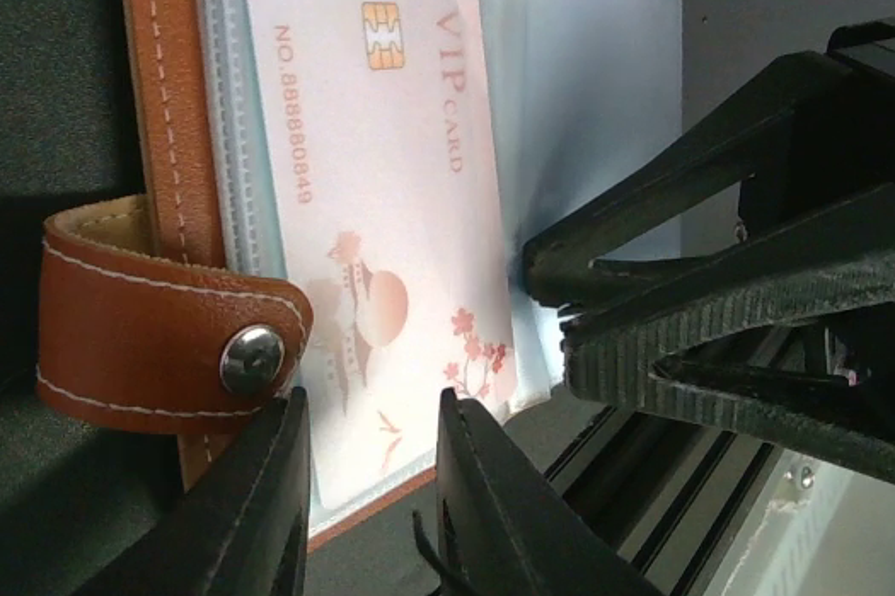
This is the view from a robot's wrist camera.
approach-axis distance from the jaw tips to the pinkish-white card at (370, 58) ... 4.0 centimeters
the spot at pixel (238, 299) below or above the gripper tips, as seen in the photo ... above
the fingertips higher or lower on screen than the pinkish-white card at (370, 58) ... lower
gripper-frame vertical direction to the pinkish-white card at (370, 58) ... up
